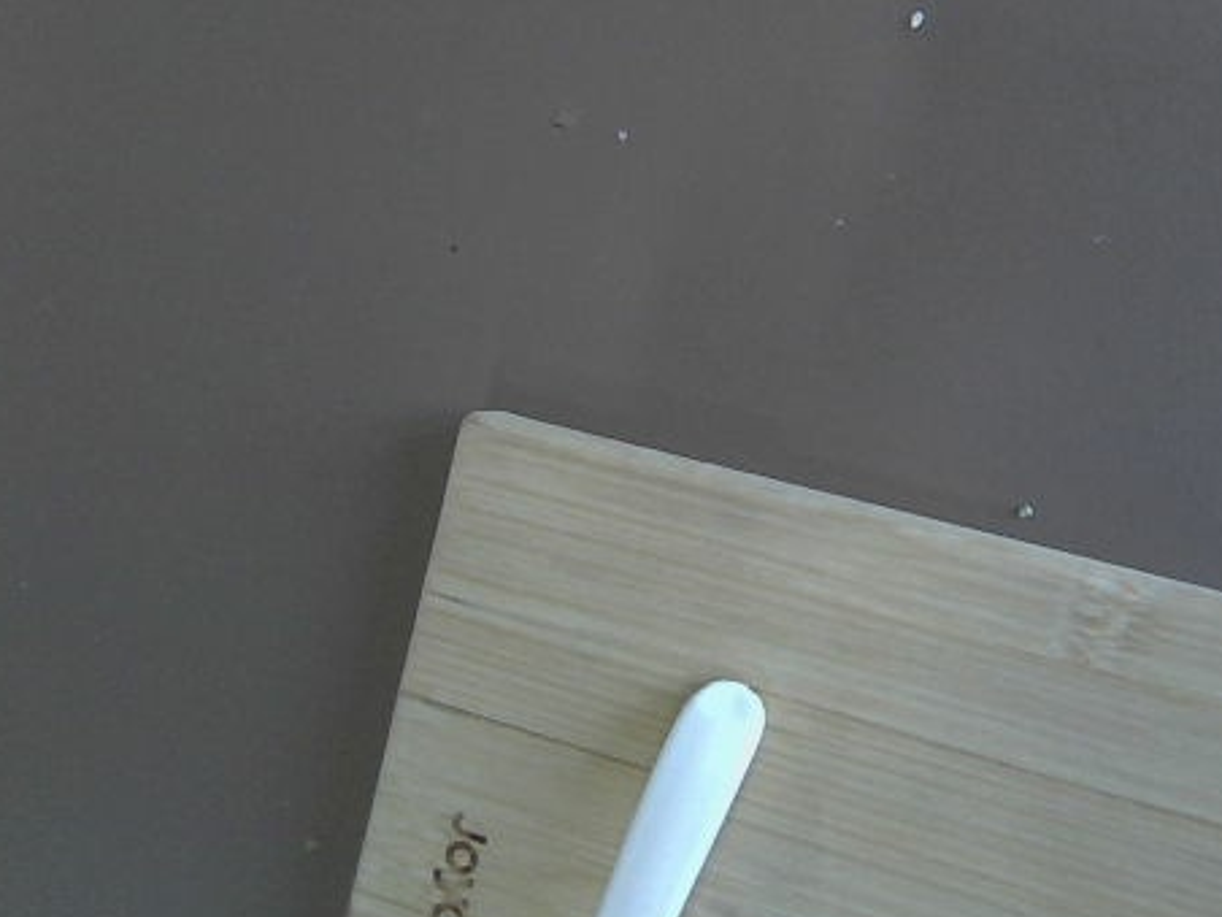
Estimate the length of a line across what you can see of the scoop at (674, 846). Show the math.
Physical size ≈ 1.6 cm
Endpoints: (630, 827), (704, 860)
Apparent size = √((704 − 630)² + (860 − 827)²) = 81 px
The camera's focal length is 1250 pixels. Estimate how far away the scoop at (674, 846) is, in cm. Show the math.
Distance from the camera = focal length × physical size ÷ apparent size = 1250 × 1.6 ÷ 81 = 24.7 cm
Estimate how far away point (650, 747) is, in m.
0.263
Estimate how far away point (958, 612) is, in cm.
25.2
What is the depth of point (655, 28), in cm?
29.2
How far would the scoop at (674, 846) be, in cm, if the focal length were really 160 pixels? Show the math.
Distance from the camera = focal length × physical size ÷ apparent size = 160 × 1.6 ÷ 81 = 3.2 cm
